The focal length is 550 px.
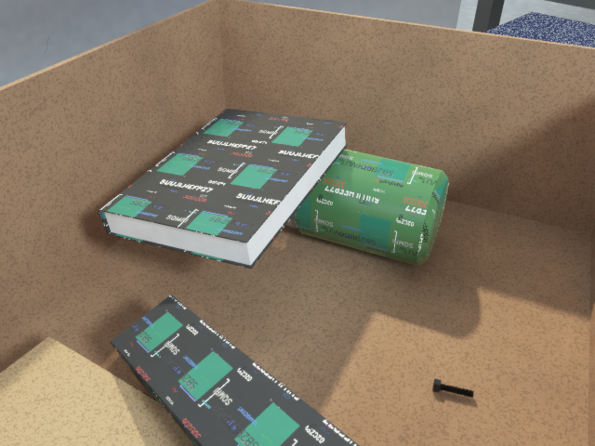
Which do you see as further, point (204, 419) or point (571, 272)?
point (571, 272)

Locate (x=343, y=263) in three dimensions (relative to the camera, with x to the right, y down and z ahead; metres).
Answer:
(0.040, 0.035, 0.477)

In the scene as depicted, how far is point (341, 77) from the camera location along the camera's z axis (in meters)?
0.54

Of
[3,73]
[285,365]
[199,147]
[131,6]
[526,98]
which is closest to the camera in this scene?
[285,365]

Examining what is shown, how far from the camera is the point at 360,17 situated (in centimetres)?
50.1

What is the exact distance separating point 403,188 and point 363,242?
0.06m

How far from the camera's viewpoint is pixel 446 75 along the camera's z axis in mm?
497

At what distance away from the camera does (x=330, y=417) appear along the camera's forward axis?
35.1cm

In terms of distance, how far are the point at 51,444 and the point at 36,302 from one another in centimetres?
15.6

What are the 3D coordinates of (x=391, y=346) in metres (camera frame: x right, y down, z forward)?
(0.068, 0.089, 0.401)

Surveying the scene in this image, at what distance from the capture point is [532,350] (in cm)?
40.0

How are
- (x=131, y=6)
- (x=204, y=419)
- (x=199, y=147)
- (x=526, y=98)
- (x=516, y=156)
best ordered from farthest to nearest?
(x=131, y=6) > (x=516, y=156) > (x=526, y=98) > (x=199, y=147) > (x=204, y=419)

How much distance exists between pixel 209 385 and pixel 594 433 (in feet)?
0.76

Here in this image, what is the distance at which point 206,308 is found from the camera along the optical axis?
429 mm

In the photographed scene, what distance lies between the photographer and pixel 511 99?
48.4 centimetres

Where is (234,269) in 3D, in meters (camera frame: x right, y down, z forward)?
(-0.053, 0.040, 0.467)

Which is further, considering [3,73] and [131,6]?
[131,6]

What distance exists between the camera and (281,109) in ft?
1.93

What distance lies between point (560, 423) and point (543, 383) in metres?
0.03

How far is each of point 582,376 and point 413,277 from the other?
0.14m

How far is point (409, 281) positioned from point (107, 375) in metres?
0.25

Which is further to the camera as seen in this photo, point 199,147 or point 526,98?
point 526,98

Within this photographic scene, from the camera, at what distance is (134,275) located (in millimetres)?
459
